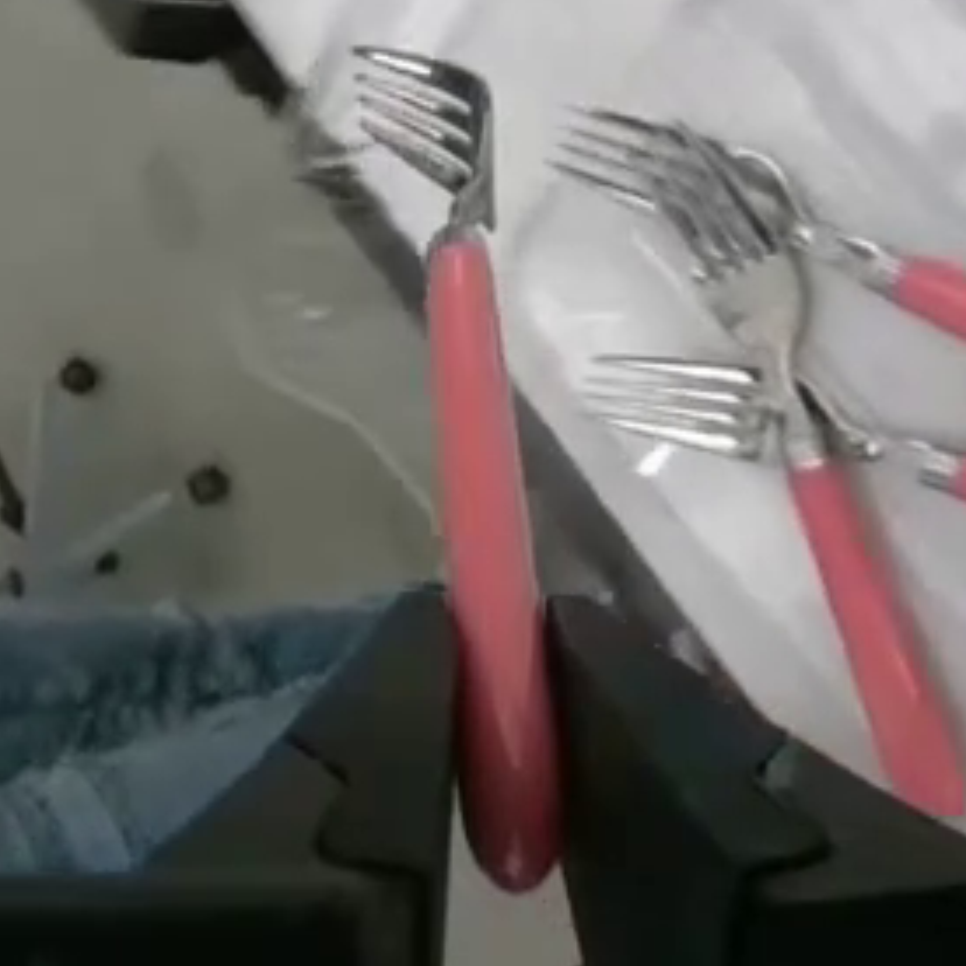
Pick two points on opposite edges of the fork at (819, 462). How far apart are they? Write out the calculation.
Real size ≈ 20.1 cm
Edges: (686, 131), (960, 813)
Size in pixels = √((960 − 686)² + (813 − 131)²) = 735 px
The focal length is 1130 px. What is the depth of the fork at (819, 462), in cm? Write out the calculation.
Depth = focal length × real size / size in pixels = 1130 × 20.1 / 735 = 30.9 cm
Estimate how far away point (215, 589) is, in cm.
192.6
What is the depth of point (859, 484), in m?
0.305
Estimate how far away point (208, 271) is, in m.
1.822
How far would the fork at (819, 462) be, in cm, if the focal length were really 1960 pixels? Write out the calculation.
Depth = focal length × real size / size in pixels = 1960 × 20.1 / 735 = 53.6 cm
